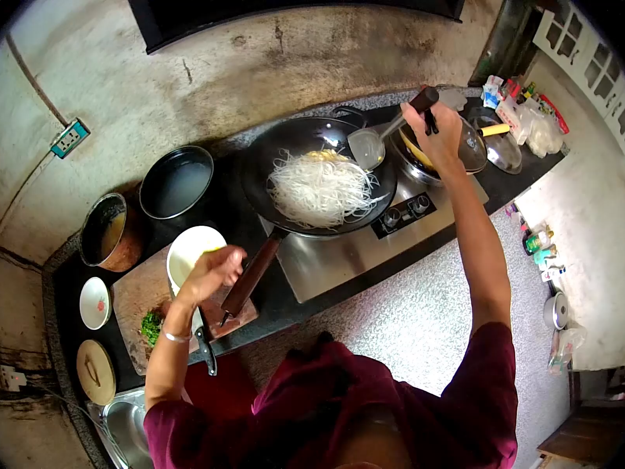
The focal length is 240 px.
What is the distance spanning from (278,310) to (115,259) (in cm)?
49.3

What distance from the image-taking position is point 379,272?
23.29 inches

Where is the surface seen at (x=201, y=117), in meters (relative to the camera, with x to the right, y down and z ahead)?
(-0.318, -0.346, 0.581)

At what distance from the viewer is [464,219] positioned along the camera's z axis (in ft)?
0.89

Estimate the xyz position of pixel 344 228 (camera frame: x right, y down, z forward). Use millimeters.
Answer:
(70, -13, 522)

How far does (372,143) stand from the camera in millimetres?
559

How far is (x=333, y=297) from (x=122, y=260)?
623mm

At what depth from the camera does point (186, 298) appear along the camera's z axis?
315mm

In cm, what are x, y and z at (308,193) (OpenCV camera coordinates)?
(-0.9, -9.3, 54.6)

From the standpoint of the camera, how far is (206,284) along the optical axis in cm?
32.3

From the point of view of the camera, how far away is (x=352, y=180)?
1.908 ft

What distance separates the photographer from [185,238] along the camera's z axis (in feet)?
1.80

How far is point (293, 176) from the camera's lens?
1.920ft

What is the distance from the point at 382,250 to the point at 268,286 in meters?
0.52

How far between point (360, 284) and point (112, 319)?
2.698 ft

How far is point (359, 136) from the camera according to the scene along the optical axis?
572mm
